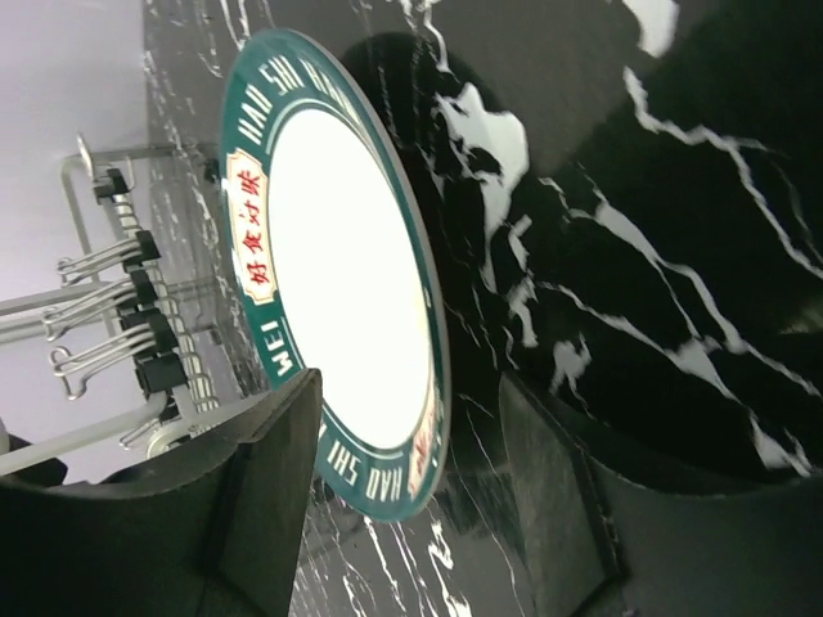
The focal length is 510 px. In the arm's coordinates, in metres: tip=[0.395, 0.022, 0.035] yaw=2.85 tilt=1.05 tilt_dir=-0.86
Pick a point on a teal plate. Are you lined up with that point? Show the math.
Teal plate: pixel (336, 273)
Spot straight below the gripper: (478, 356)
Error right in the image ≈ -0.088 m
Error up in the image ≈ 0.007 m
Image right, in the arm's axes = (cos(yaw), sin(yaw)) = (cos(2.85), sin(2.85)) = (-0.958, 0.287)
Image up, in the arm's axes = (-sin(yaw), cos(yaw)) = (-0.287, -0.958)
Move = error right × image right + error up × image up = -0.088 × (-0.958, 0.287) + 0.007 × (-0.287, -0.958) = (0.082, -0.032) m
Goal = tip + move = (0.395, 0.022) + (0.082, -0.032) = (0.477, -0.010) m
Distance to move = √(0.082² + (-0.032)²) = 0.088 m
Lined up (within 0.02 m)? 0.088 ≥ 0.02, so no
